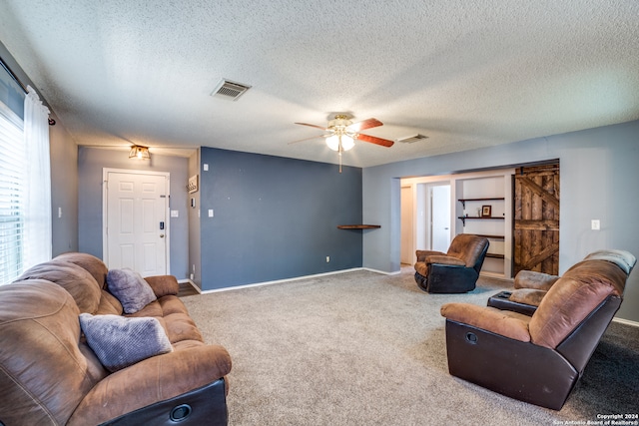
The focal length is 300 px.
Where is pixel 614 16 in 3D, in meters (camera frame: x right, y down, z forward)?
(1.61, -1.07, 1.62)

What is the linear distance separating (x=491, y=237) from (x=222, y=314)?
534cm

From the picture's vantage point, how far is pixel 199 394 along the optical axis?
1.29 m

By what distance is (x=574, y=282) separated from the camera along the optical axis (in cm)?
175

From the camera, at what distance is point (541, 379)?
73.5 inches

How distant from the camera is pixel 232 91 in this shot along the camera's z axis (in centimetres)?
258

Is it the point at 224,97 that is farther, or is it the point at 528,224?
the point at 528,224

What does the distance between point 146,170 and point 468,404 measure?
557 centimetres

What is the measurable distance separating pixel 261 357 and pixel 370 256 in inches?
171

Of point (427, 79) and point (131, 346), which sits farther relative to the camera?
point (427, 79)

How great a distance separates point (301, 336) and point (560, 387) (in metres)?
2.08

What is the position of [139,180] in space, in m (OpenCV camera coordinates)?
(-3.14, -0.57, 5.19)

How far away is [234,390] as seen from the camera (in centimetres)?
212

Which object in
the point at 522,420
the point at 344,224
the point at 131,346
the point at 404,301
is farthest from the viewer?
the point at 344,224

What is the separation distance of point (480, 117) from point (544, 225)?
320 cm

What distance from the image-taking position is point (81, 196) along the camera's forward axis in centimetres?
472

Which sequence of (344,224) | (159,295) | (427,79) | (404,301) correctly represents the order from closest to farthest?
(427,79), (159,295), (404,301), (344,224)

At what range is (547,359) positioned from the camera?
5.99ft

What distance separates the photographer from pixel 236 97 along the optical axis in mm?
2707

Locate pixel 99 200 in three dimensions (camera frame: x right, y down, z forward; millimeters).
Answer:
(-3587, -211, 4859)

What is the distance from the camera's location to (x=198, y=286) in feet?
16.2

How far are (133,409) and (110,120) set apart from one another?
3289mm

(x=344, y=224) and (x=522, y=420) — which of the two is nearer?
(x=522, y=420)
